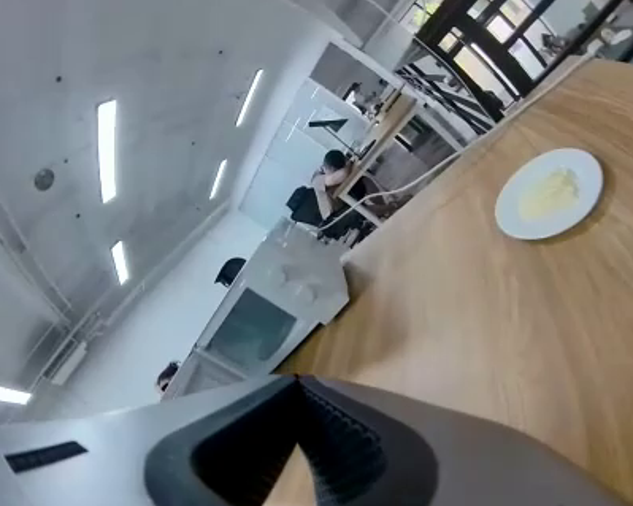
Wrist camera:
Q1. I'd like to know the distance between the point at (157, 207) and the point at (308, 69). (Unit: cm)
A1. I'd say 446.6 cm.

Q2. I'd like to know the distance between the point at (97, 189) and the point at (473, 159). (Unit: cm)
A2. I'd say 432.4 cm.

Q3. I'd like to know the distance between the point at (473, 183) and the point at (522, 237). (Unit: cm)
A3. I'd say 20.3 cm.

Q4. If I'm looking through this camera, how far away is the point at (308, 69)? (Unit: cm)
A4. I'd say 427.0 cm.

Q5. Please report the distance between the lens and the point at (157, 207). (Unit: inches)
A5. Approximately 192.9 in.

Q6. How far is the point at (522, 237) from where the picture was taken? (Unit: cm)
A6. 24.7 cm or so.

